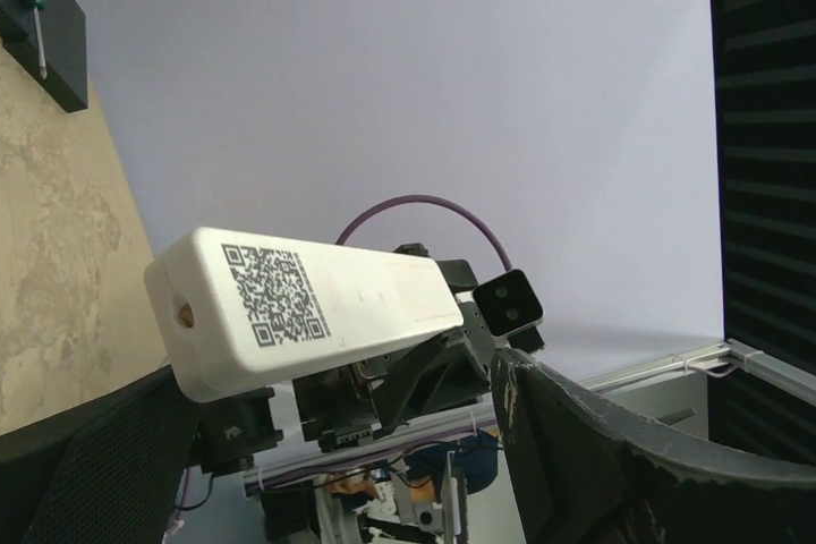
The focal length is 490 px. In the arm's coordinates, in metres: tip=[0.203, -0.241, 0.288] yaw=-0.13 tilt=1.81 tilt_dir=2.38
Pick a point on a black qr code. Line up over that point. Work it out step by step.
Black qr code: pixel (283, 312)
Going straight down, the gripper lands at: (354, 356)
Offset right in the picture ≈ -0.015 m
Offset up in the picture ≈ -0.037 m, after correcting for the viewing angle (in raw pixels, the point is above the landing spot)
Picture right, in the arm's axes = (cos(yaw), sin(yaw)) = (cos(-0.13), sin(-0.13)) = (0.992, -0.130)
Picture up, in the arm's axes = (-sin(yaw), cos(yaw)) = (0.130, 0.992)
Move = offset right × picture right + offset up × picture up = -0.015 × (0.992, -0.130) + (-0.037) × (0.130, 0.992) = (-0.020, -0.035) m
Goal = tip + move = (0.203, -0.241) + (-0.020, -0.035) = (0.183, -0.276) m
Distance to move = √((-0.020)² + (-0.035)²) = 0.040 m
Lined up already (within 0.02 m)? 0.040 ≥ 0.02, so no
